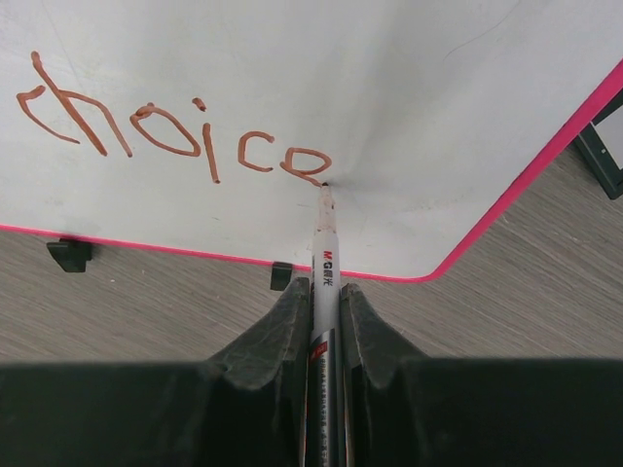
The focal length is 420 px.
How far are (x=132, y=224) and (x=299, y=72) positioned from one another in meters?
0.161

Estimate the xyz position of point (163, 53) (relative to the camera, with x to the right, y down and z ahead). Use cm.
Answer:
(-4.8, -5.9, 14.0)

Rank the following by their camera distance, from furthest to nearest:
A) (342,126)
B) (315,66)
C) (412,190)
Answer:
(412,190) → (342,126) → (315,66)

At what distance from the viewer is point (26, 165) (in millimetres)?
210

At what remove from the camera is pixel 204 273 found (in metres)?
0.312

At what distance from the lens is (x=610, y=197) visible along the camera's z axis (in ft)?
0.906

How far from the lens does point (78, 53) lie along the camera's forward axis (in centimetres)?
14.3

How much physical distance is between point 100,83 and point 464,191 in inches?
5.98

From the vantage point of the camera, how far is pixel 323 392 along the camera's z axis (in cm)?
10.4

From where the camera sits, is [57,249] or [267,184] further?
[57,249]

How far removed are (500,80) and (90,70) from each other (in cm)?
13.9

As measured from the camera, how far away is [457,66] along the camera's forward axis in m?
0.130

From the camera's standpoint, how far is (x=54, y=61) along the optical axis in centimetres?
14.8

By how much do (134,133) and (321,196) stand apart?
0.266 feet

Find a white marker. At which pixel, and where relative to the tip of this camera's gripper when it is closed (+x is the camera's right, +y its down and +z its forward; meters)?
[324, 253], offset (-0.001, -0.013, -0.002)

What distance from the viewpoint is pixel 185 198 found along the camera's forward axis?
223 mm

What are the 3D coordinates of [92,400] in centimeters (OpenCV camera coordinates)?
(-1.7, 1.3, 3.3)
